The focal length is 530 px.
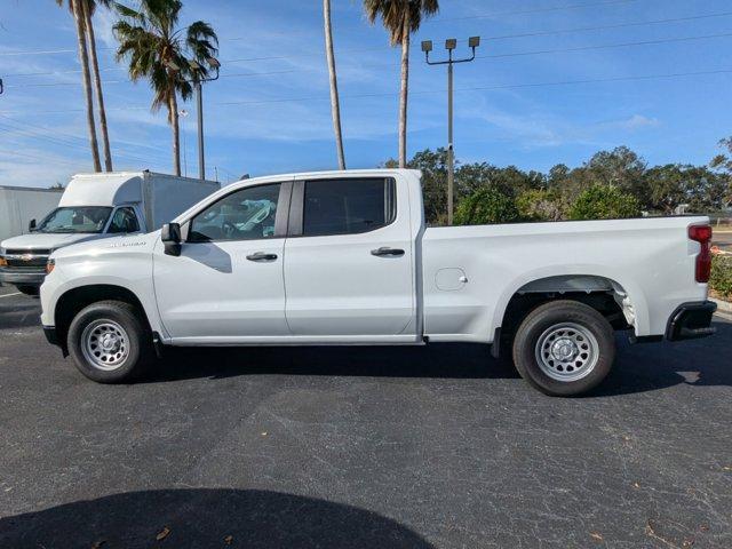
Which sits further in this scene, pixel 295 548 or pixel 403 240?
pixel 403 240

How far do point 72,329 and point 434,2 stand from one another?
64.6ft

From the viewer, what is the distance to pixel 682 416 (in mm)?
4180

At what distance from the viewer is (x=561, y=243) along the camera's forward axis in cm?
436

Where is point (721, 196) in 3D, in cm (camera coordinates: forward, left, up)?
(6606, -4456, 983)

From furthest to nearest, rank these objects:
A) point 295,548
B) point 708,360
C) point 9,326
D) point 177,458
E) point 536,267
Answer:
point 9,326 → point 708,360 → point 536,267 → point 177,458 → point 295,548

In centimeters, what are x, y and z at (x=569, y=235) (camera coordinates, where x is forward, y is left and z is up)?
(436, -168, 33)

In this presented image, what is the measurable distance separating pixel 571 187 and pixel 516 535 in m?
57.8

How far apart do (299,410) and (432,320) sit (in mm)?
1373

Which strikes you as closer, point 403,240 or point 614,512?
point 614,512

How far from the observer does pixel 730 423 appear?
13.2 ft

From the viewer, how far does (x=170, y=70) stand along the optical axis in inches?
926

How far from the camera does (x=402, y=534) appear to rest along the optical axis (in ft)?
8.96

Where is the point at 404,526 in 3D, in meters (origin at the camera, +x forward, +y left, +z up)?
(2.80, -0.20, -1.34)

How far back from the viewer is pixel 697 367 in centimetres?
542

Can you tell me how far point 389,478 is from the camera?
129 inches

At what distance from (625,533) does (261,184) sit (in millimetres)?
3858

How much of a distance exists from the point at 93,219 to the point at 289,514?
10624 millimetres

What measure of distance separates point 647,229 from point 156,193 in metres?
12.0

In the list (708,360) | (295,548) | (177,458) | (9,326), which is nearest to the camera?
(295,548)

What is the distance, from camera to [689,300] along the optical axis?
170 inches

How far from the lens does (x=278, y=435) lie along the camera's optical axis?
3.93 metres

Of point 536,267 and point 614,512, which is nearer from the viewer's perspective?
point 614,512
